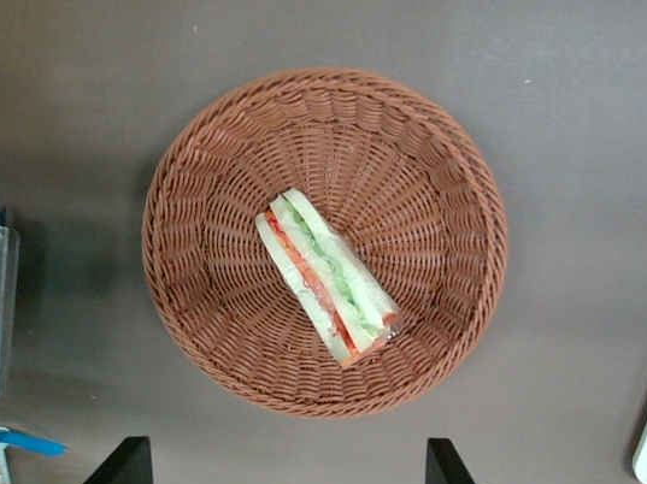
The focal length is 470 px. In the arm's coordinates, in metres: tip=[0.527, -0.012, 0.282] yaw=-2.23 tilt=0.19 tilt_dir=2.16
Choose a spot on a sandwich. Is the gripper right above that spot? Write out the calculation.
Sandwich: at (327, 278)
Where the gripper would land: (324, 280)
Gap right in the image ≈ 0.002 m
Gap up in the image ≈ 0.000 m
Image right, in the arm's axes = (cos(yaw), sin(yaw)) = (cos(-2.23), sin(-2.23)) = (-0.612, -0.790)
Image up, in the arm's axes = (-sin(yaw), cos(yaw)) = (0.790, -0.612)
Move = gap right × image right + gap up × image up = 0.002 × (-0.612, -0.790) + 0.000 × (0.790, -0.612) = (-0.001, -0.002) m
Goal = tip + move = (0.527, -0.012) + (-0.001, -0.002) = (0.526, -0.014) m
Distance to move = √((-0.001)² + (-0.002)²) = 0.002 m
Lined up (within 0.02 m)? 0.002 < 0.02, so yes
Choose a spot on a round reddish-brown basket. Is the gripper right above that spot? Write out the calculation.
Round reddish-brown basket: at (180, 241)
Where the gripper would land: (324, 280)
Gap right in the image ≈ -0.127 m
Gap up in the image ≈ 0.013 m
Image right, in the arm's axes = (cos(yaw), sin(yaw)) = (cos(-2.23), sin(-2.23)) = (-0.612, -0.790)
Image up, in the arm's axes = (-sin(yaw), cos(yaw)) = (0.790, -0.612)
Move = gap right × image right + gap up × image up = -0.127 × (-0.612, -0.790) + 0.013 × (0.790, -0.612) = (0.088, 0.092) m
Goal = tip + move = (0.527, -0.012) + (0.088, 0.092) = (0.615, 0.080) m
Distance to move = √(0.088² + 0.092²) = 0.127 m
Lined up (within 0.02 m)? 0.127 ≥ 0.02, so no
